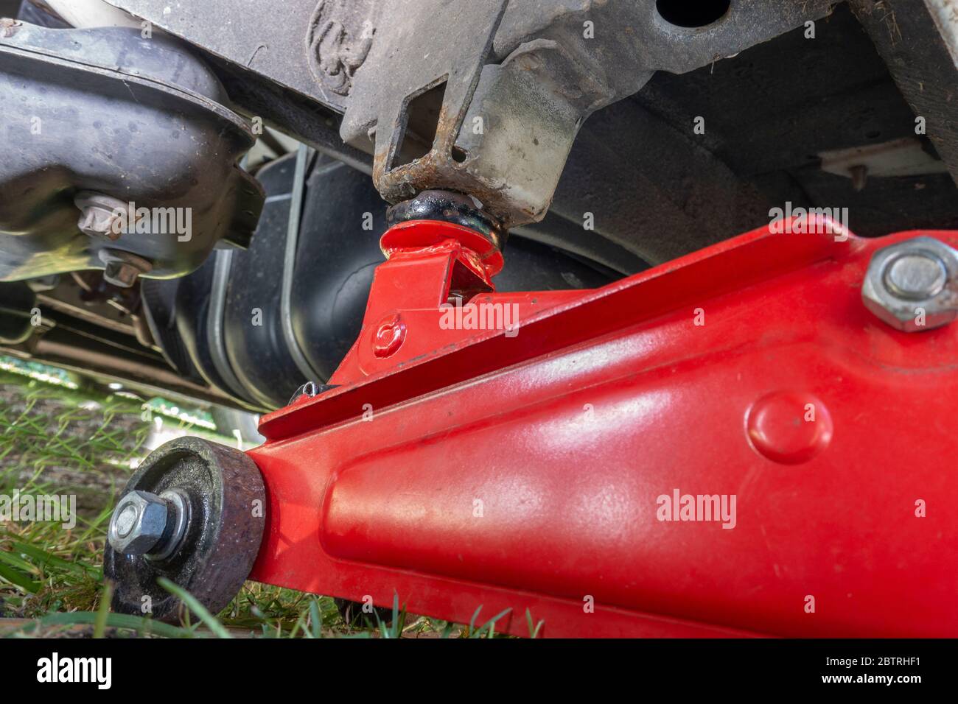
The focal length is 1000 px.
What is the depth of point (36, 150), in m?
0.412
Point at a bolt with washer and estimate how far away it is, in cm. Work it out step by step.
Pixel: (149, 523)
Opposite edges: (108, 539), (189, 508)
Size in the image = sqrt((189 - 108)^2 + (539 - 508)^2) = 87 px
Real size ≈ 3.1 cm
Depth = focal length * real size / size in the image = 1000 * 3.1 / 87 = 35.6 cm
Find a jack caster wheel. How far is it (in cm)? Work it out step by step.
Pixel: (186, 528)
Opposite edges: (130, 612), (236, 451)
Size in the image = sqrt((236 - 130)^2 + (612 - 451)^2) = 193 px
Real size ≈ 7.0 cm
Depth = focal length * real size / size in the image = 1000 * 7.0 / 193 = 36.3 cm
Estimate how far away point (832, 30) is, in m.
0.401
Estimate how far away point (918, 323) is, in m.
0.269
